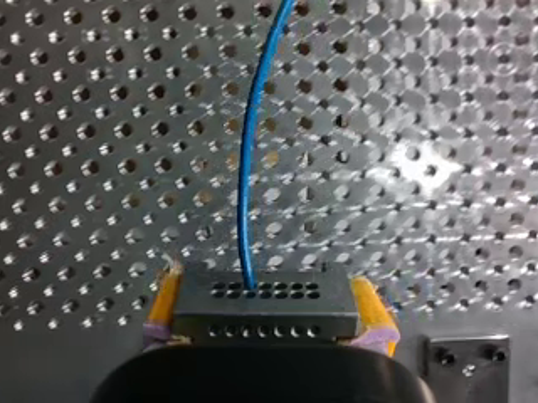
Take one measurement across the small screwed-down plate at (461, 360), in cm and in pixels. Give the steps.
True span: about 5.3 cm
Edges: (417, 368), (508, 368)
Span in pixels = 508 - 417 = 91 px
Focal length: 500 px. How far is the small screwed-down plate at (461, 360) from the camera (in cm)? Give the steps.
Depth = focal length * true span / span in pixels = 500 * 5.3 / 91 = 29.1 cm
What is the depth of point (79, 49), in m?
0.27
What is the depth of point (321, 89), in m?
0.28
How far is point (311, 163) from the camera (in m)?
0.29
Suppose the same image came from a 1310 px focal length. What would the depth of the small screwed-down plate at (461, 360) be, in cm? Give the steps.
Depth = focal length * true span / span in pixels = 1310 * 5.3 / 91 = 76.3 cm
